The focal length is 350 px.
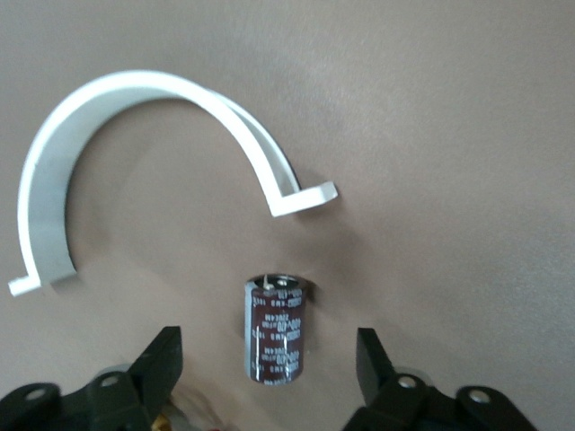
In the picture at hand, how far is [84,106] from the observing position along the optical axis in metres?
0.179

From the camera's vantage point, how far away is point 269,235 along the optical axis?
18.4 centimetres

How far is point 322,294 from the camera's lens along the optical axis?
7.13 inches

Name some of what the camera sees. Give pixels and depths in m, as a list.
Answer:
- white curved strip (79,124): 0.189 m
- dark-brown cylindrical capacitor (275,329): 0.161 m

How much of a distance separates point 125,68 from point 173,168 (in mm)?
62

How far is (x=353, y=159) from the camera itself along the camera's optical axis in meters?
0.167

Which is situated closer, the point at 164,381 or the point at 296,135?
the point at 164,381

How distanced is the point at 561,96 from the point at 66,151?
0.246 m

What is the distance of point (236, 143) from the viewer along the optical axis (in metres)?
0.181

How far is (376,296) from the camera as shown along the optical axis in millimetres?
173

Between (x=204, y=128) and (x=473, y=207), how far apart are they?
0.453 ft

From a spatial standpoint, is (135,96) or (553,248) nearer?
(553,248)

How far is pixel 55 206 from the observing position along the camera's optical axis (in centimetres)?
20.8

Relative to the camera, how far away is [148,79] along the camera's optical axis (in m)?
0.169

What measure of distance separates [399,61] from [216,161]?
10.1 cm

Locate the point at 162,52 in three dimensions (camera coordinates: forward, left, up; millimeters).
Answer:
(185, 69, 90)

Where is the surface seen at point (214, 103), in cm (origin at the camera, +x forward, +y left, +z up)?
(15.8, 3.5, 5.3)

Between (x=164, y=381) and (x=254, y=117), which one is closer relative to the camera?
(x=164, y=381)
